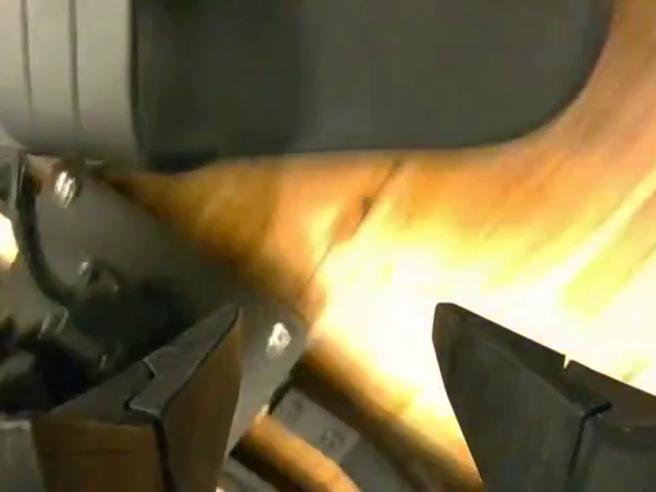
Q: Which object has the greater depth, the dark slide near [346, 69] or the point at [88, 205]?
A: the point at [88, 205]
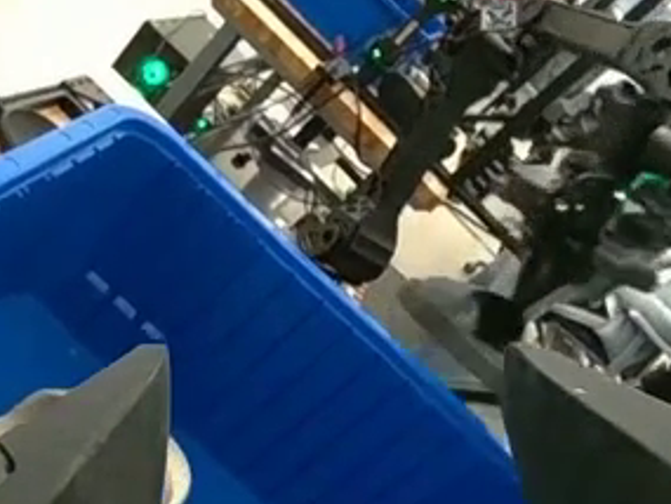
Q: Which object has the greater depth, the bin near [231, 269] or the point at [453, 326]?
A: the point at [453, 326]
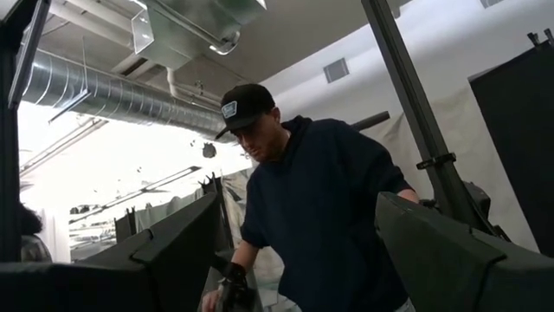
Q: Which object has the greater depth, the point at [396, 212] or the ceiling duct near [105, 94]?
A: the ceiling duct near [105, 94]
